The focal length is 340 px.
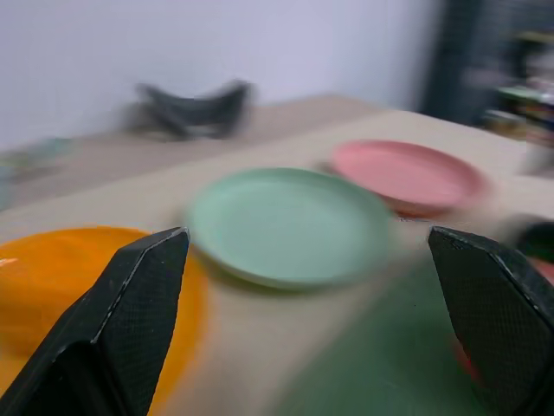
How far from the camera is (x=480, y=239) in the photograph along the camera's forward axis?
0.081m

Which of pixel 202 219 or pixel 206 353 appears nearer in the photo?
pixel 206 353

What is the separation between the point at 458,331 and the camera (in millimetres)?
85

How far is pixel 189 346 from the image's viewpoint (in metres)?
0.205

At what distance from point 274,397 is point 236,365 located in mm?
31

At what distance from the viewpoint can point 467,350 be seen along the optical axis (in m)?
0.081

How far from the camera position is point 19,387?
0.167 feet

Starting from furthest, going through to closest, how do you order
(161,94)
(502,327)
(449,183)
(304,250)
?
(161,94) > (449,183) > (304,250) > (502,327)

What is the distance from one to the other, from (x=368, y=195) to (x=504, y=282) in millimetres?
294

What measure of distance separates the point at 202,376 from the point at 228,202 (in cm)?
18.8

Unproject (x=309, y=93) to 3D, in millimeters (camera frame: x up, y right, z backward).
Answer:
(274, 73, -800)

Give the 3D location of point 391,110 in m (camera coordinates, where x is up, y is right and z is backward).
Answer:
(0.223, 0.255, -0.765)

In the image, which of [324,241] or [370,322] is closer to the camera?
[370,322]

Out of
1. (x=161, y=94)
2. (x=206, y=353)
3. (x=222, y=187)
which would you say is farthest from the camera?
(x=161, y=94)

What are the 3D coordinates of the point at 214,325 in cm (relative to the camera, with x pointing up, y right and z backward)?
(-7.9, -4.4, -23.2)

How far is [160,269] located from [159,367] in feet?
0.071

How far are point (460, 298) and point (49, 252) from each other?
28.2 centimetres

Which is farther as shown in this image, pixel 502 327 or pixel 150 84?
pixel 150 84

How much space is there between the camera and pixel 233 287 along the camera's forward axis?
26.5 cm

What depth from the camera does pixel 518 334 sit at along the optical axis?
0.208 feet

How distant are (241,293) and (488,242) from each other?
0.674 feet

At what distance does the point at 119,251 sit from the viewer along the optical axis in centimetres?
7.5

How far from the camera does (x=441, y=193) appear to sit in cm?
40.7
